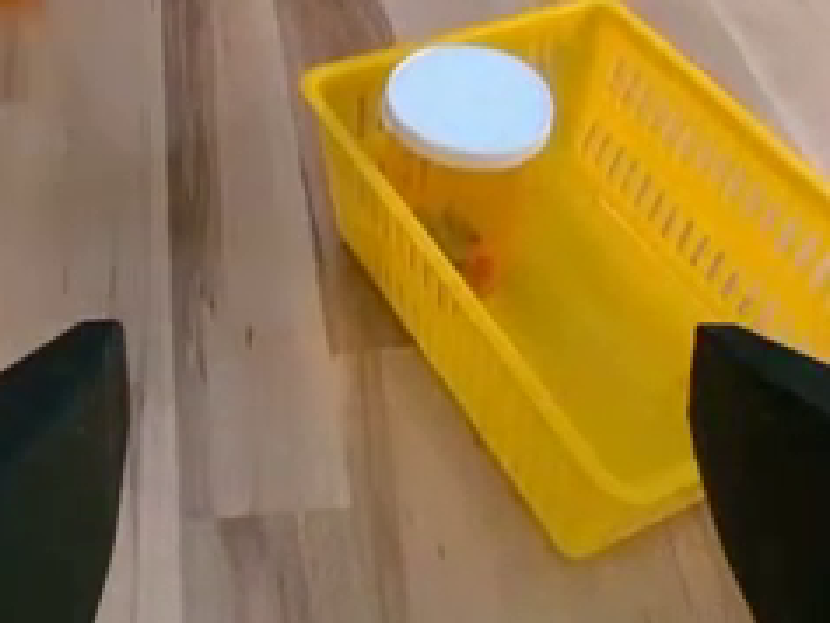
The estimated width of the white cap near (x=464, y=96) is 4.4cm.
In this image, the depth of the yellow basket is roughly 34.6cm.
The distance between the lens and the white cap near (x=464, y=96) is 30.3cm.
